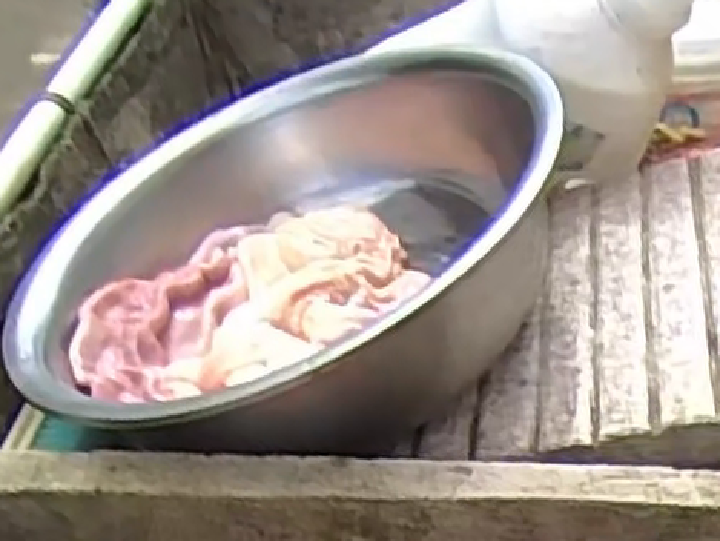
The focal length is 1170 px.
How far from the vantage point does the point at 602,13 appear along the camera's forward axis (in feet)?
2.365

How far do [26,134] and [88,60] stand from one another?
109 millimetres

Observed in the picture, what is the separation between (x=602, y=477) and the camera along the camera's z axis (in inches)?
20.77

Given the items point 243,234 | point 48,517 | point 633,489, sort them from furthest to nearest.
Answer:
1. point 243,234
2. point 48,517
3. point 633,489

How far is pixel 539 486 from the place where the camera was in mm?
531

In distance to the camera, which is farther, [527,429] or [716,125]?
[716,125]

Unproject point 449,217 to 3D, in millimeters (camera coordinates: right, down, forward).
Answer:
(57, -34, 754)

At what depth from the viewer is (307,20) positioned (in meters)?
1.057

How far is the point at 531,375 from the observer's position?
636 millimetres

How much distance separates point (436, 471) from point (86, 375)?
23.7 centimetres

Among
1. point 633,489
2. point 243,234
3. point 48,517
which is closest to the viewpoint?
point 633,489

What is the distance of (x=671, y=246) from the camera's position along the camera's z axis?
676 millimetres

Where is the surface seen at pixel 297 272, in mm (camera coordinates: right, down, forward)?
(-40, 1, 741)

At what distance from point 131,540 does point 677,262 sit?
334 millimetres

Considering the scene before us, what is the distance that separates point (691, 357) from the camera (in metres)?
0.591

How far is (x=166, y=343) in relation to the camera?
724 mm

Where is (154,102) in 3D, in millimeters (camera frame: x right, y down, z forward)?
(-163, -133, 938)

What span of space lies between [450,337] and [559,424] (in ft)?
0.238

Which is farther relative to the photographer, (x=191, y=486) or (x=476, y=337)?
(x=476, y=337)

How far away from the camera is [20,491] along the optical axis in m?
0.576

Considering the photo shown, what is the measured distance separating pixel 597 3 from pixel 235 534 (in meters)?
0.390

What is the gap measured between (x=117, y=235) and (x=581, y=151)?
0.329 meters

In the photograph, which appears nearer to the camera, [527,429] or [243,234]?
[527,429]
